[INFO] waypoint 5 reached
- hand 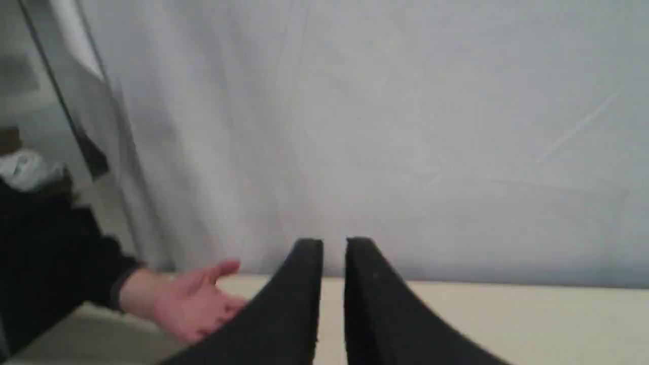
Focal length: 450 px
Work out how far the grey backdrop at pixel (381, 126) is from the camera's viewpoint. 71.1 cm
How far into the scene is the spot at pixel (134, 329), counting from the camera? 76.4 cm
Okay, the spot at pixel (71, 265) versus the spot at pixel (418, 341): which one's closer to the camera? The spot at pixel (418, 341)
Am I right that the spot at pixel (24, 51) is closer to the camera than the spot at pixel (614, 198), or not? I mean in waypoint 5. Nope
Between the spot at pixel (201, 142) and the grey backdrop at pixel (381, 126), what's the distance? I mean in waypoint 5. 34.7 cm
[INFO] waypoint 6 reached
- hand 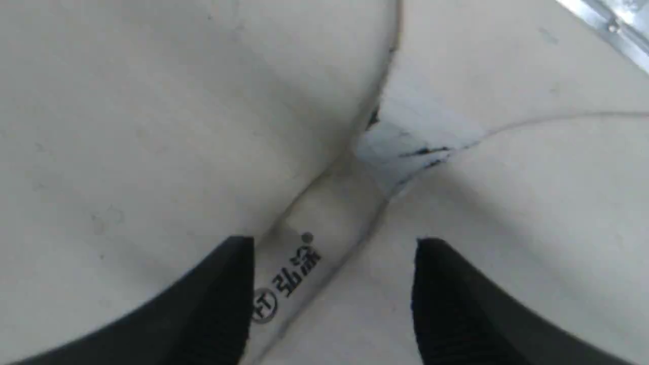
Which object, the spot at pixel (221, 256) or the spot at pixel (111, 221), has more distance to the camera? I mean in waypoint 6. The spot at pixel (111, 221)
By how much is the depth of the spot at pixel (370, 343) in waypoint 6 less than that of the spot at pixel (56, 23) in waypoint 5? 65.7 cm
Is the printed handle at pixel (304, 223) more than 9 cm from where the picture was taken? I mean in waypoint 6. Yep
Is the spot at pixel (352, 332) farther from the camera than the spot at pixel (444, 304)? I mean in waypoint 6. Yep
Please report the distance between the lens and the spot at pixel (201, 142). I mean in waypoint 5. 84.7 cm
